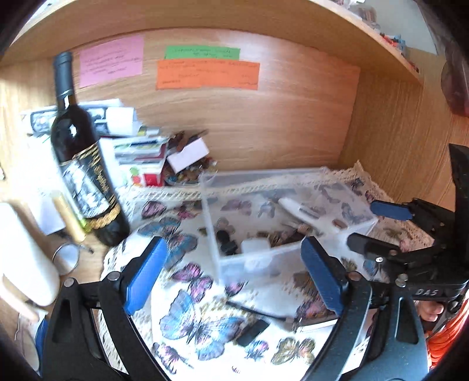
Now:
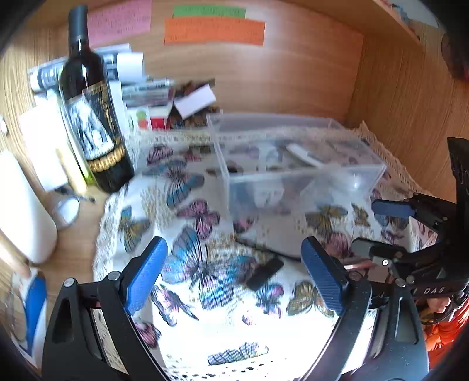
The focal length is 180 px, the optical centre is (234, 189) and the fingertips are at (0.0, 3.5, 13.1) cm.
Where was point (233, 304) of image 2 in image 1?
[225, 357]
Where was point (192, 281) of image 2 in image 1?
[188, 338]
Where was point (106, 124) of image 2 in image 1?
[99, 186]
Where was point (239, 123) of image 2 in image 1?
[232, 179]
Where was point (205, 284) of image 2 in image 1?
[200, 341]
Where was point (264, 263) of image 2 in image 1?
[252, 323]
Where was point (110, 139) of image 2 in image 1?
[105, 201]
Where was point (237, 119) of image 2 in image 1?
[229, 175]
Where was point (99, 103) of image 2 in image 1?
[91, 167]
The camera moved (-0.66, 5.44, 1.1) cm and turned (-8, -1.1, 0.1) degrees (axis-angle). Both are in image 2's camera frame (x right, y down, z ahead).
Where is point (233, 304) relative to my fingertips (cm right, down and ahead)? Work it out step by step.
Match in image 1: (225, 357)
Lens distortion: too large to triangulate
Depth by eye ≈ 13.8 cm
Right of the camera ≈ -0.1 cm
Down from the camera ≈ 10.4 cm
From the fingertips = (right, down, depth) - fingertips = (-0.1, 10.4, 13.8) - (0.0, 3.5, 13.1) = (-0.1, 6.9, 0.7) cm
Between the fingers? no
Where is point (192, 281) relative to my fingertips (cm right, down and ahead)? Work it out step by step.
Match in image 1: (188, 338)
Lens distortion: too large to triangulate
Depth by eye ≈ 15.1 cm
Right of the camera ≈ -4.0 cm
Down from the camera ≈ 8.8 cm
From the fingertips = (right, down, depth) - fingertips = (-4.0, 8.8, 15.1) - (0.0, 3.5, 13.1) = (-4.0, 5.3, 2.0) cm
Between the fingers? no
